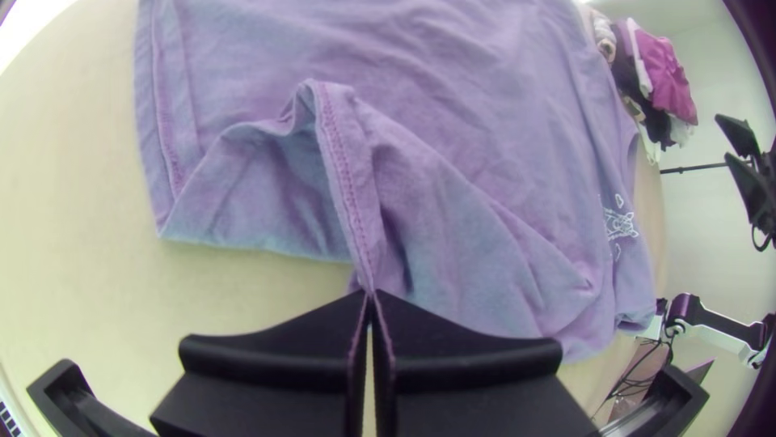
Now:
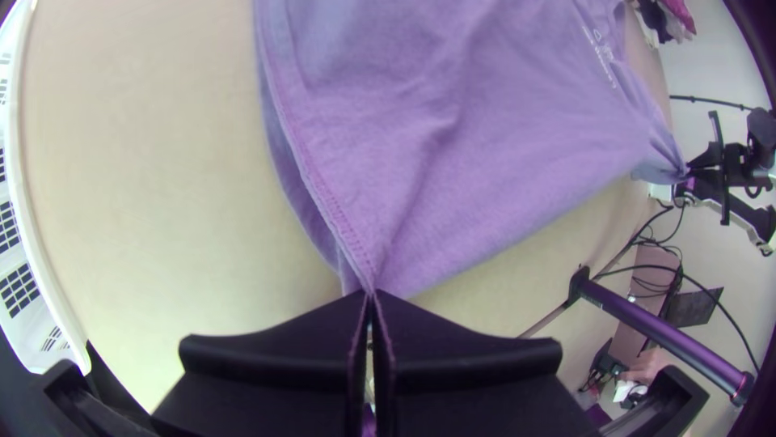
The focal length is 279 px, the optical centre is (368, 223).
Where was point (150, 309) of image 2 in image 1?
out of view
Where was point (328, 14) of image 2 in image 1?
hidden
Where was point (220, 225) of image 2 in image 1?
out of view
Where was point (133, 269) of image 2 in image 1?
out of view
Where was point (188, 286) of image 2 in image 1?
out of view
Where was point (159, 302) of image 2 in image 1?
out of view
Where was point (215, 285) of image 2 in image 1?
out of view
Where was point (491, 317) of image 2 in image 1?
out of view
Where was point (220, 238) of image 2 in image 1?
out of view
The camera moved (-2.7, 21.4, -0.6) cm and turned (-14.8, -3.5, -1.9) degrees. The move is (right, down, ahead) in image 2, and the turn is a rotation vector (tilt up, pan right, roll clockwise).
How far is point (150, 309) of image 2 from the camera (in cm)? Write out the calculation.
Match in image 1: out of view, so can't triangulate
Depth: about 18.5 cm
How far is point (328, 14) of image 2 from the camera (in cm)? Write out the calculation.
Match in image 1: hidden, so can't triangulate
Depth: about 16.3 cm
